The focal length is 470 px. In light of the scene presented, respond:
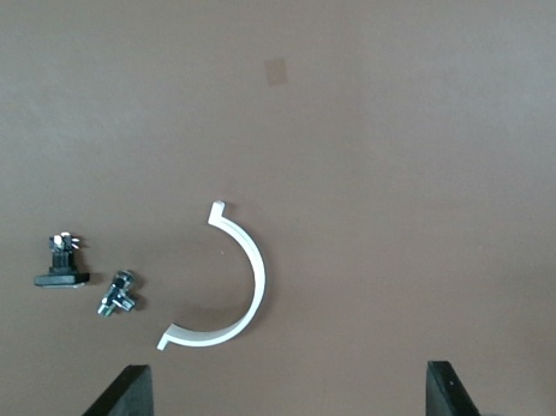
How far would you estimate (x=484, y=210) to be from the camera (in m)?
0.519

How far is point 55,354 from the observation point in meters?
0.623

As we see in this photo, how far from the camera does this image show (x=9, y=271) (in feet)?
2.020

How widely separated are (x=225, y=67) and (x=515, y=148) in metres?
0.345

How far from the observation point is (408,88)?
513mm

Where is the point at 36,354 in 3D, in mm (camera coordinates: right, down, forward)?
(-307, 187, 627)

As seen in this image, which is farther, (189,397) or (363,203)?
(189,397)

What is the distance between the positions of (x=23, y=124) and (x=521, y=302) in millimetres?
634

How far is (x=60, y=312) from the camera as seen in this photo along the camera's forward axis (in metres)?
0.614

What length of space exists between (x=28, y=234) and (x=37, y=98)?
0.548 ft

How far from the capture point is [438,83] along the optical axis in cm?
50.7

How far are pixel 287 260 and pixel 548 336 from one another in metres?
0.325

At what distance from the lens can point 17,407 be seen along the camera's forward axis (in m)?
0.641

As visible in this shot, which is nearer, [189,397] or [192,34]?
[192,34]

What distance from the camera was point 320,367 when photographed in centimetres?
57.5

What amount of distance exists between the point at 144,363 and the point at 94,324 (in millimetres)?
81

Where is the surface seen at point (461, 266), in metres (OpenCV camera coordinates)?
(0.217, 0.069, 0.532)

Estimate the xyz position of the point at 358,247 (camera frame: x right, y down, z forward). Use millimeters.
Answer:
(96, 47, 547)

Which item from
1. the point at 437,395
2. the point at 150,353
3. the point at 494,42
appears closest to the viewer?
the point at 437,395

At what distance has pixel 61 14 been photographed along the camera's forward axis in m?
0.560

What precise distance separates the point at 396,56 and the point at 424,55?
1.22 inches

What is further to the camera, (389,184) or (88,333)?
(88,333)

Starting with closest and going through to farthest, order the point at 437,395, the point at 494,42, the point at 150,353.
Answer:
the point at 437,395, the point at 494,42, the point at 150,353
